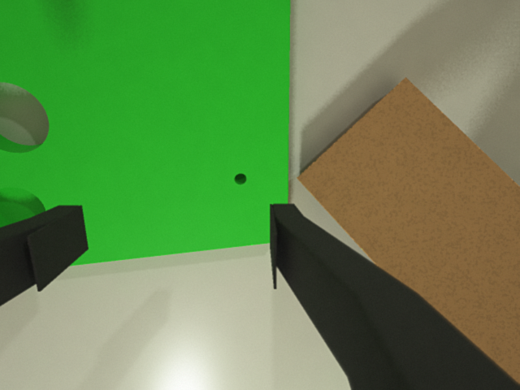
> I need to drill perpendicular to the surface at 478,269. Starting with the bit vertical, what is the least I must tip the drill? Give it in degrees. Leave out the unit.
33
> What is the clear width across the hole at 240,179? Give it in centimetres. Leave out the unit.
0.7
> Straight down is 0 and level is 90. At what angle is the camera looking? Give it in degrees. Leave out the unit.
27
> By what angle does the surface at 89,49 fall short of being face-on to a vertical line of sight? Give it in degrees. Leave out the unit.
0
